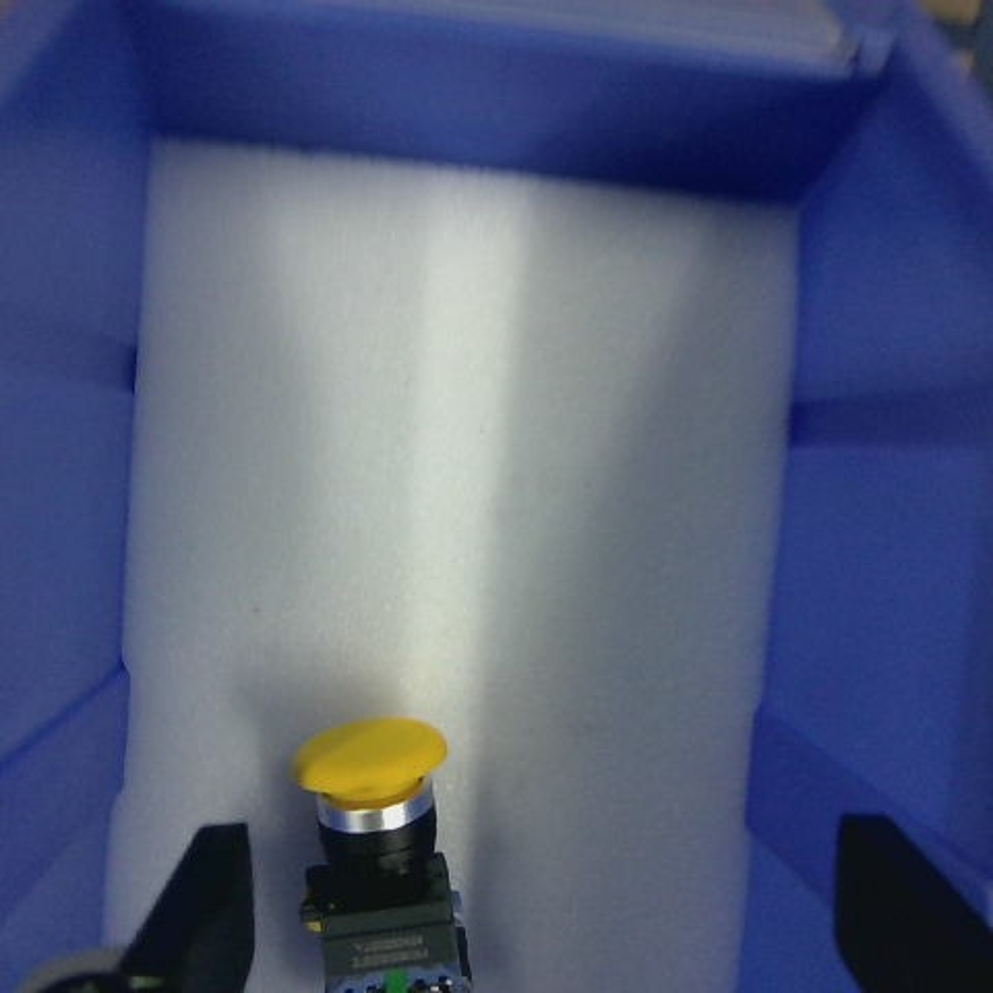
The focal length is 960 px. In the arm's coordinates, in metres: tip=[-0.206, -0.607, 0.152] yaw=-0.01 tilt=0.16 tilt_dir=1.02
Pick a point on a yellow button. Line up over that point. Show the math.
Yellow button: pixel (369, 764)
Spot straight below the gripper: (477, 717)
Error right in the image ≈ -0.031 m
Error up in the image ≈ -0.005 m
Image right, in the arm's axes = (cos(yaw), sin(yaw)) = (cos(-0.01), sin(-0.01)) = (1.000, -0.010)
Image up, in the arm's axes = (-sin(yaw), cos(yaw)) = (0.010, 1.000)
Move = error right · image right + error up · image up = -0.031 · (1.000, -0.010) + (-0.005) · (0.010, 1.000) = (-0.031, -0.005) m
Goal = tip + move = (-0.206, -0.607) + (-0.031, -0.005) = (-0.237, -0.612) m
Length of the move = √((-0.031)² + (-0.005)²) = 0.031 m
Lined up to begin with (within 0.02 m)? 0.031 ≥ 0.02, so no
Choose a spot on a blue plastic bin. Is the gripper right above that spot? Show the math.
Blue plastic bin: pixel (956, 466)
Spot straight below the gripper: (477, 717)
Error right in the image ≈ 0.095 m
Error up in the image ≈ 0.066 m
Image right, in the arm's axes = (cos(yaw), sin(yaw)) = (cos(-0.01), sin(-0.01)) = (1.000, -0.010)
Image up, in the arm's axes = (-sin(yaw), cos(yaw)) = (0.010, 1.000)
Move = error right · image right + error up · image up = 0.095 · (1.000, -0.010) + 0.066 · (0.010, 1.000) = (0.096, 0.065) m
Goal = tip + move = (-0.206, -0.607) + (0.096, 0.065) = (-0.110, -0.542) m
Length of the move = √(0.096² + 0.065²) = 0.116 m
Lined up (within 0.02 m)? 0.116 ≥ 0.02, so no
